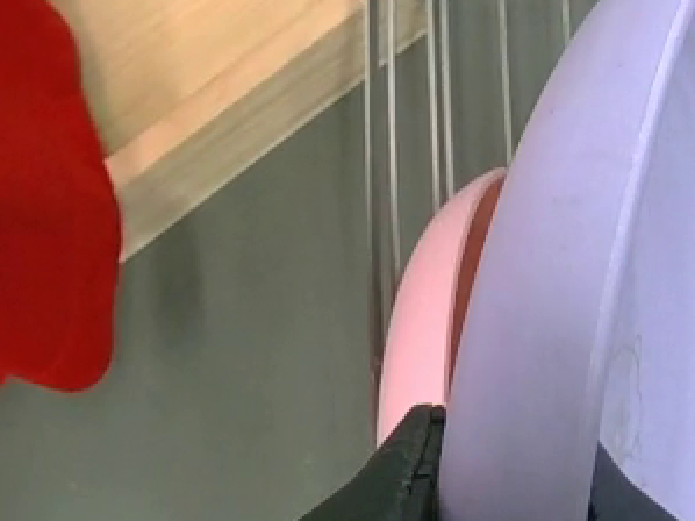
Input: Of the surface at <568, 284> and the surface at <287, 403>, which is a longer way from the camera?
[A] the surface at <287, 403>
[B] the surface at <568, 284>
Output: A
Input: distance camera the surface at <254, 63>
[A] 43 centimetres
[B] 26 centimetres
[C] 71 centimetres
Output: A
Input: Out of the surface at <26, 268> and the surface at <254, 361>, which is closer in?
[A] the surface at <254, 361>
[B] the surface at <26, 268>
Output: B
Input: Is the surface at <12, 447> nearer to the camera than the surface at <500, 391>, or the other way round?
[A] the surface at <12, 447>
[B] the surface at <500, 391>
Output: B
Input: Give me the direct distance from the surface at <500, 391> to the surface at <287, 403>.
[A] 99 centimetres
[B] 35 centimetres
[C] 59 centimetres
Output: B
